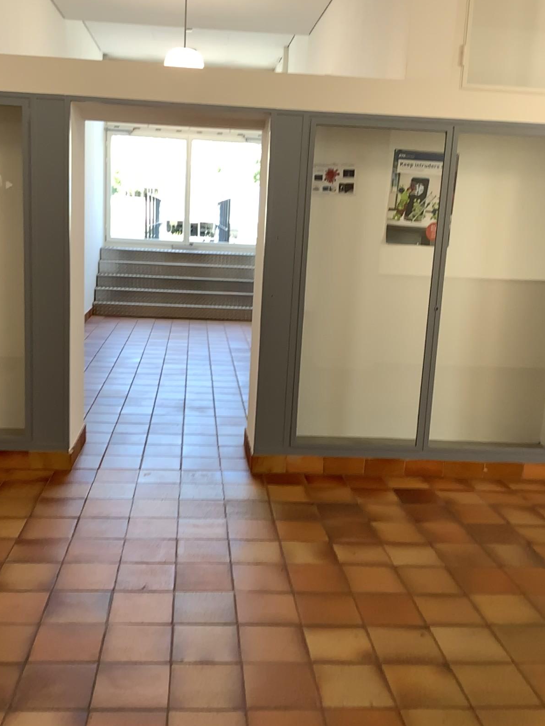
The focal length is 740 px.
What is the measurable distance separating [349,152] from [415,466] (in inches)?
80.8

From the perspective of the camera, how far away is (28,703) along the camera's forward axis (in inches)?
94.0

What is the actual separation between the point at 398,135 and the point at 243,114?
1000 mm

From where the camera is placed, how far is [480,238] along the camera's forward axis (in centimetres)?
483

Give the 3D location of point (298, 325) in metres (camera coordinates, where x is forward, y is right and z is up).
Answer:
(4.65, 0.16, 0.24)

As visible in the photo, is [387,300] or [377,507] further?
[387,300]

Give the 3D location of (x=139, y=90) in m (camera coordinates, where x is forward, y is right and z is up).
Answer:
(4.10, -0.76, 1.55)

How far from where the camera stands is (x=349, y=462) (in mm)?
4781

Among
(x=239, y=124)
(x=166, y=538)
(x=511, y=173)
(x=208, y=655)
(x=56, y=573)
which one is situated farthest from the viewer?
(x=511, y=173)

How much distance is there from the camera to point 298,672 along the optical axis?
264 centimetres

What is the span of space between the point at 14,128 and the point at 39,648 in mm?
2993

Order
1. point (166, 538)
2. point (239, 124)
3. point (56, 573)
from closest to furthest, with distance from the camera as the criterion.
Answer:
point (56, 573) < point (166, 538) < point (239, 124)

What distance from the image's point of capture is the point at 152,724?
234 cm

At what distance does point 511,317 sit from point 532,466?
986 millimetres

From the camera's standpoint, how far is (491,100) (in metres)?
4.32

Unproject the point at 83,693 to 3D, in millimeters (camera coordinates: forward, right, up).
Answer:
(2458, -625, -1097)

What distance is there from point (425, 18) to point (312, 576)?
10.2ft

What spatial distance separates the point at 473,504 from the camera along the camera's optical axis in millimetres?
4325

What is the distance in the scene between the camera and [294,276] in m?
4.41

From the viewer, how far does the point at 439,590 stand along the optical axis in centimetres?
331

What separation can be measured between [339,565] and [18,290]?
8.64 ft

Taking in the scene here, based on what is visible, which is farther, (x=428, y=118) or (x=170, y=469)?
(x=170, y=469)

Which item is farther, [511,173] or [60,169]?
[511,173]
